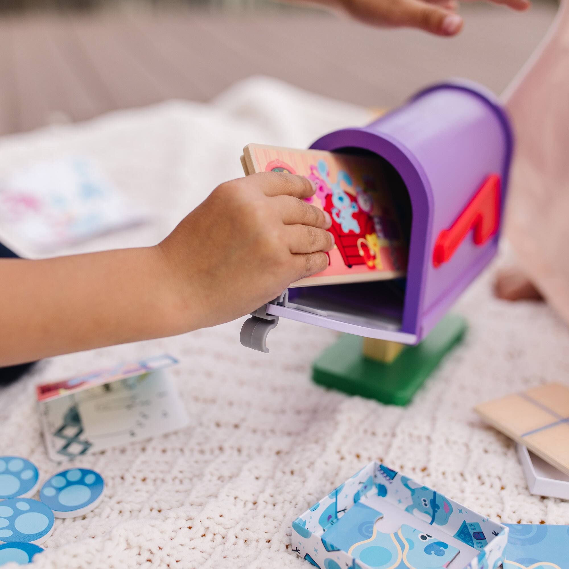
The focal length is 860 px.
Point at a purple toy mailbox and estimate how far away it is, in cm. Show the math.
Pixel: (437, 216)
Edges: (266, 350), (491, 95)
Size in the image = √((491 - 266)² + (350 - 95)²) = 340 px
Physical size ≈ 24.7 cm
Depth = focal length · physical size / size in the image = 860 · 24.7 / 340 = 62.5 cm
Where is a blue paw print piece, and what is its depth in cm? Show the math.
Pixel: (72, 492)
Edges: (41, 500), (104, 483)
Size in the image = √((104 - 41)² + (500 - 483)²) = 65 px
Physical size ≈ 4.2 cm
Depth = focal length · physical size / size in the image = 860 · 4.2 / 65 = 55.6 cm
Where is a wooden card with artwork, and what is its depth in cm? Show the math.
Pixel: (346, 210)
Edges: (255, 144), (400, 276)
Size in the image = √((400 - 255)² + (276 - 144)²) = 196 px
Physical size ≈ 13.7 cm
Depth = focal length · physical size / size in the image = 860 · 13.7 / 196 = 60.1 cm
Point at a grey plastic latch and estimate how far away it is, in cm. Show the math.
Pixel: (260, 325)
Edges: (246, 347), (287, 289)
Size in the image = √((287 - 246)² + (347 - 289)²) = 71 px
Physical size ≈ 4.6 cm
Depth = focal length · physical size / size in the image = 860 · 4.6 / 71 = 55.7 cm
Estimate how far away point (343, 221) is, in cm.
59.0
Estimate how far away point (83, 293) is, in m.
0.501
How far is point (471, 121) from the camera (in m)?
0.667
